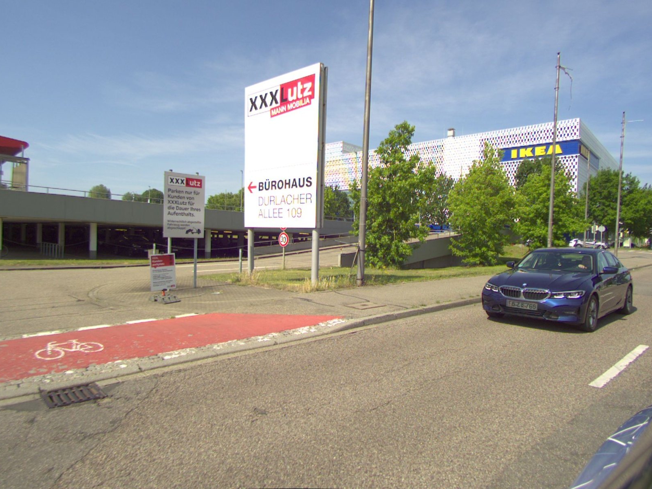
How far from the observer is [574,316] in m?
7.20

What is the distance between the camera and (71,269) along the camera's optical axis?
1745cm

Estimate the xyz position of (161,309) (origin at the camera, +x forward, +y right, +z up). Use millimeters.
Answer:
(8260, -3441, -1320)

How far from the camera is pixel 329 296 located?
974cm

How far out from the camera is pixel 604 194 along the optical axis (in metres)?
84.2

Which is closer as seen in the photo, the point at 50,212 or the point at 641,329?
the point at 641,329

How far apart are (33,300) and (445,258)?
27.1 meters

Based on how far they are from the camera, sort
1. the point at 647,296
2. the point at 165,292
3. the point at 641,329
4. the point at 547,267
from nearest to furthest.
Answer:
1. the point at 641,329
2. the point at 547,267
3. the point at 165,292
4. the point at 647,296

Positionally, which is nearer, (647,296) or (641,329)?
(641,329)

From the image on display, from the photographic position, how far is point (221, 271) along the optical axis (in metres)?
18.0

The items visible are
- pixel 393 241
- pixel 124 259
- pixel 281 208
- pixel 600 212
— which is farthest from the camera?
pixel 600 212

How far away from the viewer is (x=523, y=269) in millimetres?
8571

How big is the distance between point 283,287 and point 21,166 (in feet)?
62.7

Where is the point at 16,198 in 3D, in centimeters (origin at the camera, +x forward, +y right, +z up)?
(1910, -1548, 220)

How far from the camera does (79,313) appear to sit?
25.3 feet

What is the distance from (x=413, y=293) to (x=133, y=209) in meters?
19.0

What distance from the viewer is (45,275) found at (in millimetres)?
14734

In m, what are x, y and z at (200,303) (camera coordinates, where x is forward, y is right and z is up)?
(8.98, -2.85, -1.29)

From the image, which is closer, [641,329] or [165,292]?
[641,329]

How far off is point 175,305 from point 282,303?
235cm

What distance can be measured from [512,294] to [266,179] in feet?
23.7

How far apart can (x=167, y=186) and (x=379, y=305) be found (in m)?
6.29

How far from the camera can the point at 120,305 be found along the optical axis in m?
8.63
